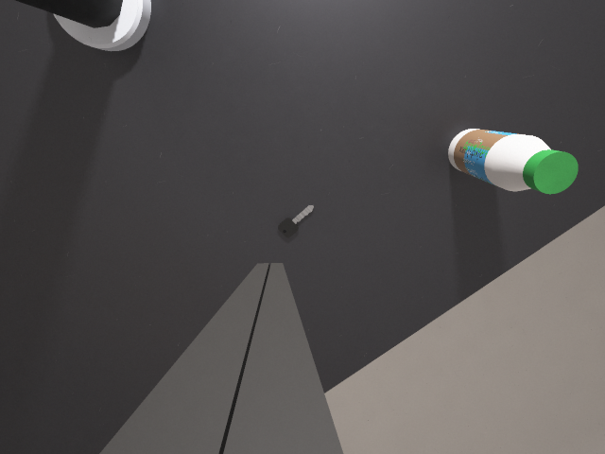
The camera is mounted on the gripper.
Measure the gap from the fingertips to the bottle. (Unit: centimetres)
21.5

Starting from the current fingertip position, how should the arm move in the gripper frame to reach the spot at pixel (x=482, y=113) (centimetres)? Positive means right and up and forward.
[20.0, 7.2, 22.7]

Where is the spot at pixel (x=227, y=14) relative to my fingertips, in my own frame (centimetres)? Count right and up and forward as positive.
[-6.2, 16.3, 22.8]

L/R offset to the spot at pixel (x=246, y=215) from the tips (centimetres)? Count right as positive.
-5.5

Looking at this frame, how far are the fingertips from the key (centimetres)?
22.9

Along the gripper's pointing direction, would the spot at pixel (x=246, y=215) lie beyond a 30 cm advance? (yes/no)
No

